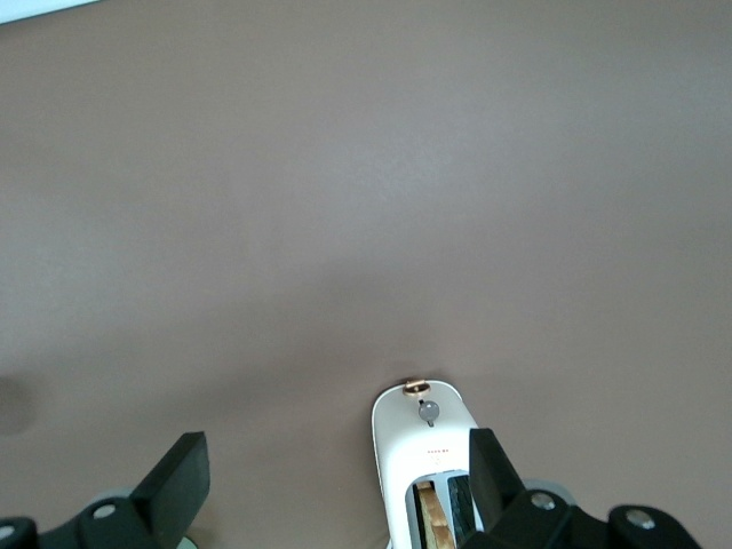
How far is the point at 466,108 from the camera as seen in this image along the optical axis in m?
0.606

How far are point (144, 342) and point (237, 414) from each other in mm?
169

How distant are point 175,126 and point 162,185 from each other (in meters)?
0.082

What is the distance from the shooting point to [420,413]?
1.796 ft

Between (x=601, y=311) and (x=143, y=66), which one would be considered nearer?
(x=143, y=66)

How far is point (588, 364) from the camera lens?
66.2 cm

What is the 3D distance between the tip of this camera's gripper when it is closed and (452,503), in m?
0.422

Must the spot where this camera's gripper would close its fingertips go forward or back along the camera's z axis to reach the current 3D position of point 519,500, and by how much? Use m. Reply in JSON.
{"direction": "back", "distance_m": 0.058}

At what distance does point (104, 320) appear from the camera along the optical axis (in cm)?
62.6

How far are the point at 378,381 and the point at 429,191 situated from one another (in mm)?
284

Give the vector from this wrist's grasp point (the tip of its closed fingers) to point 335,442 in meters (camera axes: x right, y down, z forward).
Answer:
(-0.039, 0.189, 0.499)

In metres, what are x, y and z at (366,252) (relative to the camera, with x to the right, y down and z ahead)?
(-0.003, -0.034, 0.626)

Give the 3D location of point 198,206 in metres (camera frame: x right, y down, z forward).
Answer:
(-0.235, -0.097, 0.610)

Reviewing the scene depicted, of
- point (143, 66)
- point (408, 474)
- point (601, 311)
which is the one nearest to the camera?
point (408, 474)

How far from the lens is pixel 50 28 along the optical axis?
1.872ft

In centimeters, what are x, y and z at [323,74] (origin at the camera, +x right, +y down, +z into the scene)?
(-6.2, -27.1, 59.3)

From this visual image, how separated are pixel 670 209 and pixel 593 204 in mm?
116

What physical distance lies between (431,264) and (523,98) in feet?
0.855

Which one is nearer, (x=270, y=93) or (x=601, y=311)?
(x=270, y=93)

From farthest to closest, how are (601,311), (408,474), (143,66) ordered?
(601,311), (143,66), (408,474)

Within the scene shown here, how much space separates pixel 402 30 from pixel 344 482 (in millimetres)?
654

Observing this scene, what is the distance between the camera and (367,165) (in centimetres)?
61.1

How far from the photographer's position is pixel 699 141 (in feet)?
2.038

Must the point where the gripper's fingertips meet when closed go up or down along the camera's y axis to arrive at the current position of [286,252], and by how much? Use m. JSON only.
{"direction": "up", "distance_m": 0.094}

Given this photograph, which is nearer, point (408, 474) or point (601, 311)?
point (408, 474)

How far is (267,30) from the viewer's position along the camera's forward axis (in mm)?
582

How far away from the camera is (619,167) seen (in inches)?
24.52
